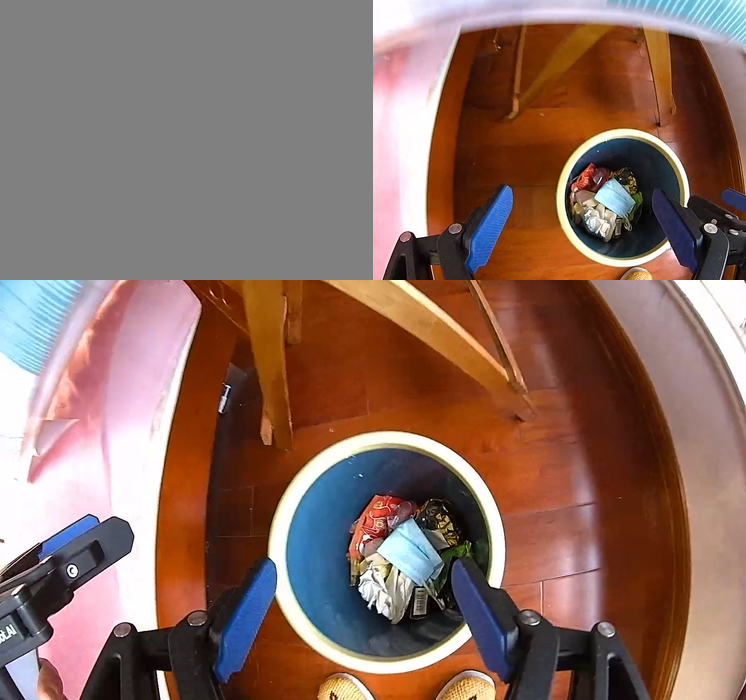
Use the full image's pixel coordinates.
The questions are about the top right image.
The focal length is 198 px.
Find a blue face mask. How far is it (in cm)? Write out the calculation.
Location: (613, 199)
Edges: (607, 208), (625, 189)
Size in the image = sqrt((625 - 607)^2 + (208 - 189)^2) = 26 px
Actual size ≈ 6.2 cm
Distance from the camera = focal length * actual size / size in the image = 198 * 6.2 / 26 = 47.2 cm
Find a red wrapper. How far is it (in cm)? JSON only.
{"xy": [586, 176], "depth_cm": 46.3}
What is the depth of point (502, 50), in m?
0.66
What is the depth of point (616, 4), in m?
0.09
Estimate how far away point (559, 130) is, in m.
0.60
